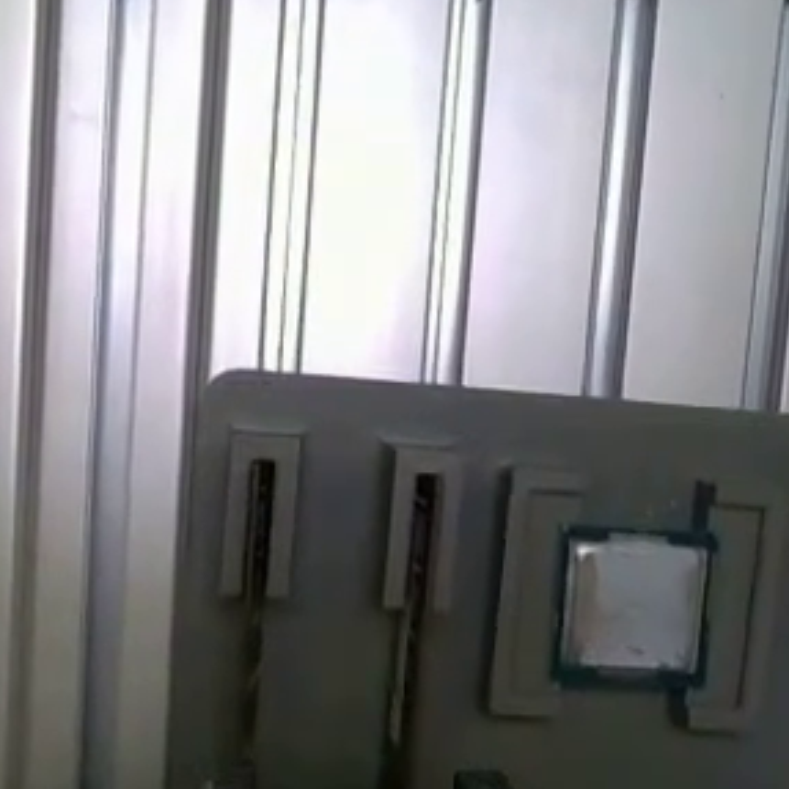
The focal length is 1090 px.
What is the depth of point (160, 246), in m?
0.258
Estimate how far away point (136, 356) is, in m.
0.261
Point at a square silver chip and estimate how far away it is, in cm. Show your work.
Location: (636, 589)
Endpoints: (563, 602), (701, 609)
Size in pixels = √((701 − 563)² + (609 − 602)²) = 138 px
True size ≈ 3.2 cm
Distance = focal length × true size ÷ size in pixels = 1090 × 3.2 ÷ 138 = 25.3 cm
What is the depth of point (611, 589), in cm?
24.7
